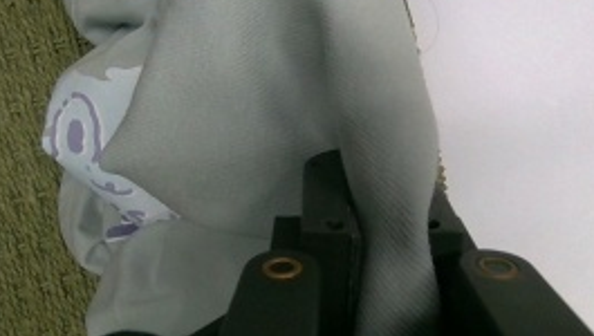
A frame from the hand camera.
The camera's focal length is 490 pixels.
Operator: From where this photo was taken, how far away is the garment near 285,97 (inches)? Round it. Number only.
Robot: 5
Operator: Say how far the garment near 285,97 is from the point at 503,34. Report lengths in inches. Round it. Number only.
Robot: 8
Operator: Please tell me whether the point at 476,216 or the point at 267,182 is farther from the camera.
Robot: point at 476,216
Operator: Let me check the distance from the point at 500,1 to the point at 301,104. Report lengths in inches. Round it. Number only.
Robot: 8
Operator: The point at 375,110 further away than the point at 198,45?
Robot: No.
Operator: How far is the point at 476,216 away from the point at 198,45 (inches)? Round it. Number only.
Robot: 8
